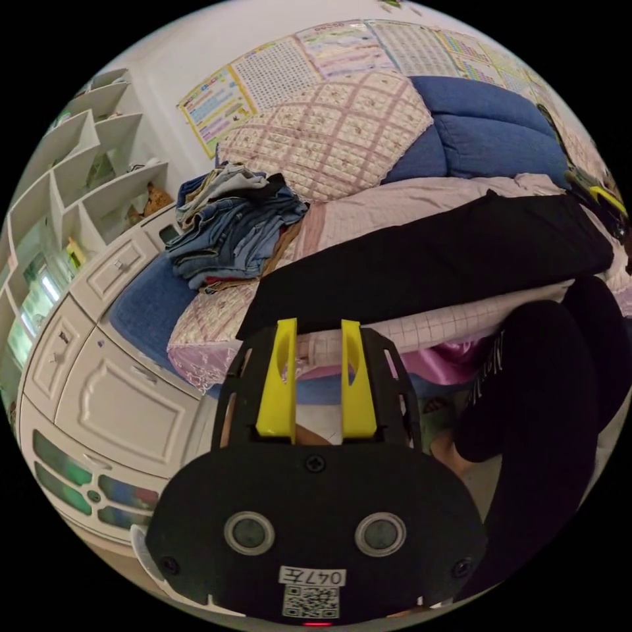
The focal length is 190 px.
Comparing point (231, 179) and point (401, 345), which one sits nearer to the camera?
point (401, 345)

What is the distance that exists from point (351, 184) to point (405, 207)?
407mm

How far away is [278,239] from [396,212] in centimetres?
49.2

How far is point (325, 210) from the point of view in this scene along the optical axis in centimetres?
82.2

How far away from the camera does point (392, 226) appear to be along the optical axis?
487mm

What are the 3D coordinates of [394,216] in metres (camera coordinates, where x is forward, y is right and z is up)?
(0.560, 0.261, 0.368)

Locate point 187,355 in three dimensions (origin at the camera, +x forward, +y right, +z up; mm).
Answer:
(577, -491, -125)

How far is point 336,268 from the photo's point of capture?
456 mm

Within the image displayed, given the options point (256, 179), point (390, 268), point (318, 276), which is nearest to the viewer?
point (390, 268)

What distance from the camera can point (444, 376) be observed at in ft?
1.028

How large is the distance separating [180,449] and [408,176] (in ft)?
7.683

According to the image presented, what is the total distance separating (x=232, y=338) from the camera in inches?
19.36

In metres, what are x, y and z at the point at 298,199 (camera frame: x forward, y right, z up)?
(0.819, -0.107, 0.623)

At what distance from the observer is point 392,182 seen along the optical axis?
2.535 ft

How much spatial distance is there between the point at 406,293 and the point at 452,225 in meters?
0.306

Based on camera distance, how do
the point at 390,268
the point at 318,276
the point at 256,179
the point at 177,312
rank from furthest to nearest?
the point at 177,312
the point at 256,179
the point at 318,276
the point at 390,268

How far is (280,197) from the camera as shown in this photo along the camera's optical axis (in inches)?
28.77

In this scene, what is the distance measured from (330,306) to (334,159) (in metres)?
0.872

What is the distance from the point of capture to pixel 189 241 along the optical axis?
53.3 cm

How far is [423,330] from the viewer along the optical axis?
11.33 inches

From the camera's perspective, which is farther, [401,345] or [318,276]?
[318,276]

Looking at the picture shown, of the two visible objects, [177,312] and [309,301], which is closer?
[309,301]

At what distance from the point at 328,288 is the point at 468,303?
0.296 meters
